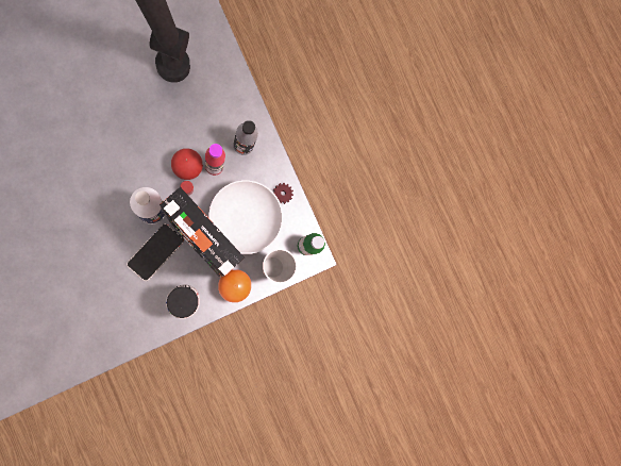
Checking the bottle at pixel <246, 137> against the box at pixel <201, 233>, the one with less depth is the box.
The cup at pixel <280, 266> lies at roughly 117.0 centimeters from the camera.
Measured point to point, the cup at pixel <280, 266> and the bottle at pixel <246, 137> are 33.9 centimeters apart.
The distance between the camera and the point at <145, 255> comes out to 108.9 centimeters.
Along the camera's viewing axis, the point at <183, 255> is 111.9 centimeters out.
